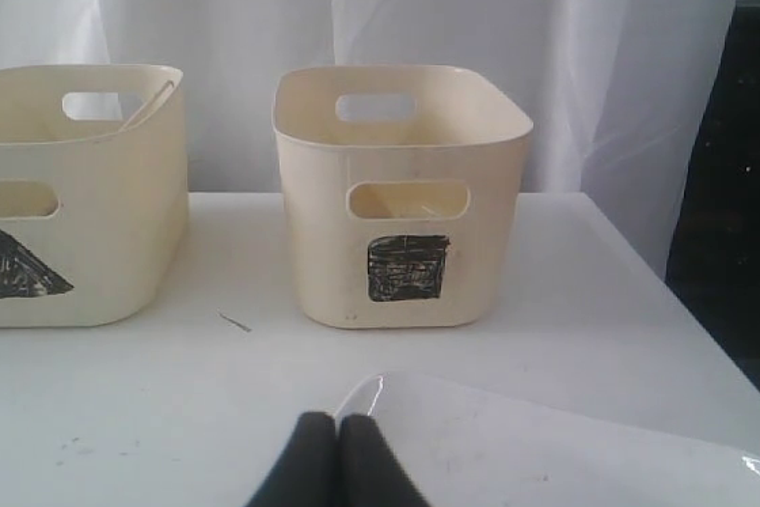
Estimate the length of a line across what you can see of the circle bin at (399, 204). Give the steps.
True span ≈ 14.5 cm
Edges: (285, 198), (517, 194)
Apparent span = √((517 - 285)² + (198 - 194)²) = 232 px
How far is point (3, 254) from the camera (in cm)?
44.0
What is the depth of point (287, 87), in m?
0.56
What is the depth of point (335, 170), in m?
0.39
